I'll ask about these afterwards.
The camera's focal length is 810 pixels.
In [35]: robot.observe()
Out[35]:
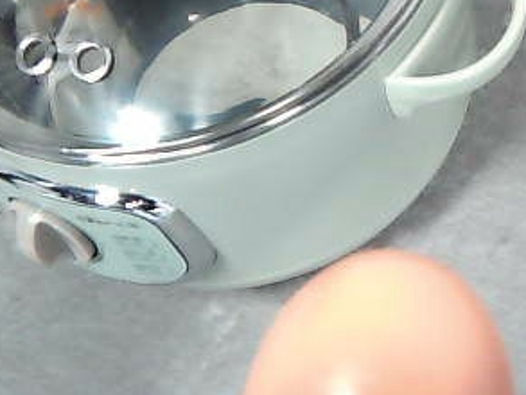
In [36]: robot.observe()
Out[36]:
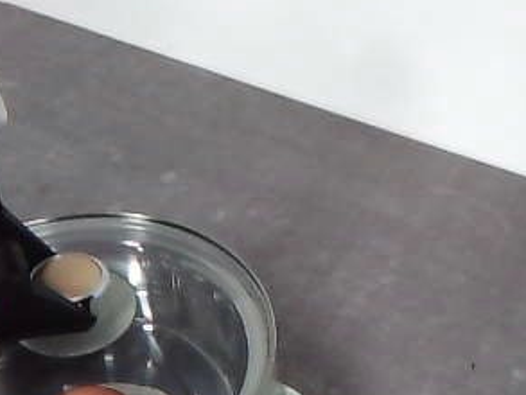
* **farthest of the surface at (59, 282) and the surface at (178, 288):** surface at (178, 288)
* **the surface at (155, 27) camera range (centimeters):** 101.7
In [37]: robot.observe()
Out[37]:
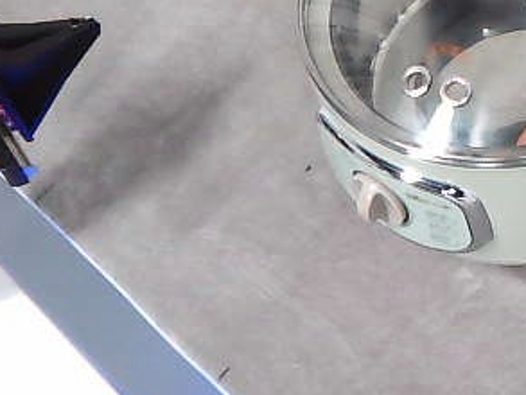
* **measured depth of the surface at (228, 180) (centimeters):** 60.6
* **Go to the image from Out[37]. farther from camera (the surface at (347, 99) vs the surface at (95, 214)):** surface at (95, 214)
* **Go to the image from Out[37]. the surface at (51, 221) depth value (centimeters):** 63.9
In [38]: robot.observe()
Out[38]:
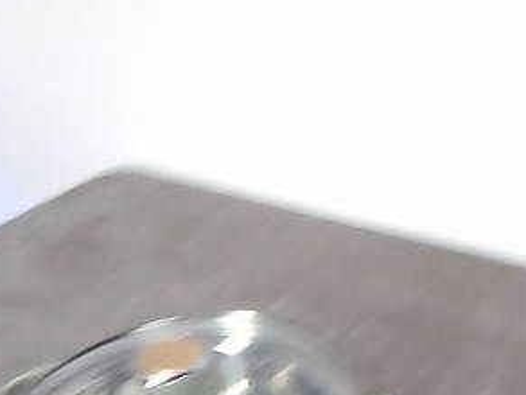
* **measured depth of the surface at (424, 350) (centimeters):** 76.0
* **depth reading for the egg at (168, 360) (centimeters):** 48.3
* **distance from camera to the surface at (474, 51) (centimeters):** 82.4
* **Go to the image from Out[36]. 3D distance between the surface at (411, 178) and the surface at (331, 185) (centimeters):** 9.0
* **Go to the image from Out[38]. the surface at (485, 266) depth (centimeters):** 88.3
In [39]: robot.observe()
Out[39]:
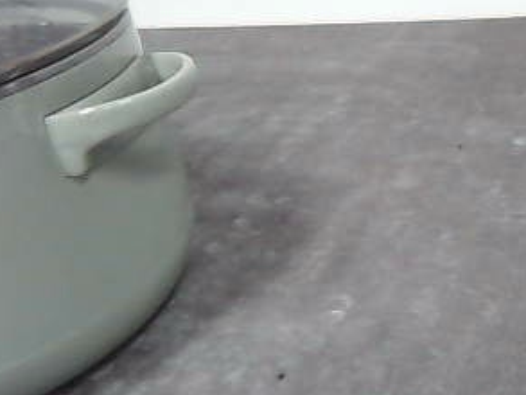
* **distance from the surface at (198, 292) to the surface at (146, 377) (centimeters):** 6.8
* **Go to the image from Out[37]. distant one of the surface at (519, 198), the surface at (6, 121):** surface at (6, 121)
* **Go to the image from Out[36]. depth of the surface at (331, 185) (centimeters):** 84.9
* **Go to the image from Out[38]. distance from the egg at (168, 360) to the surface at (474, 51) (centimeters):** 50.1
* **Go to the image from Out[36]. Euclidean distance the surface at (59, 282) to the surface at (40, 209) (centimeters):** 35.3
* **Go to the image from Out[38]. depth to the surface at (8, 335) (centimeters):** 85.8
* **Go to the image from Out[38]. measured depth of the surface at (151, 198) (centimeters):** 111.4
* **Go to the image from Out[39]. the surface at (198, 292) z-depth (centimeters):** 41.8
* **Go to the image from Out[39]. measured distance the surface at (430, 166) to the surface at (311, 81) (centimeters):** 19.9
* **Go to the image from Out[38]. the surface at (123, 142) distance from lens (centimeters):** 119.3
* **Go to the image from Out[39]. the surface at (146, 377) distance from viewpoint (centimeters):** 36.0
